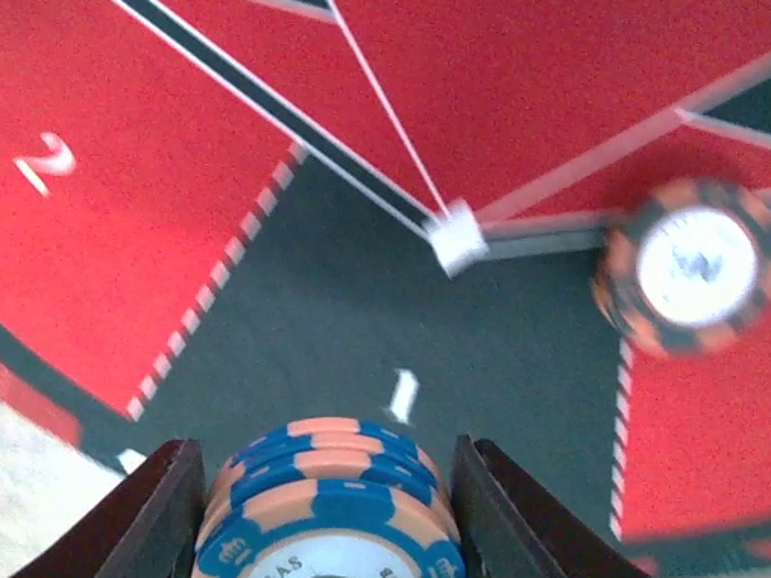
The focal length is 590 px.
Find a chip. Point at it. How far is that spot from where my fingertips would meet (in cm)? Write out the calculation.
Where the fingertips would meet: at (327, 474), depth ~ 9.5 cm
Chip: at (692, 269), depth ~ 13.7 cm
Forward = object depth - fingertip depth = 13.7 - 9.5 = 4.2 cm
Right of the fingertips ~ 8.6 cm
Down from the fingertips ~ -3.2 cm
Total distance = sqrt(forward**2 + right**2 + down**2) = sqrt(4.2**2 + 8.6**2 + (-3.2)**2) = 10.1 cm
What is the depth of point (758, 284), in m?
0.138
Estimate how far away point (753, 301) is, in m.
0.139
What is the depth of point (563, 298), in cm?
15.4
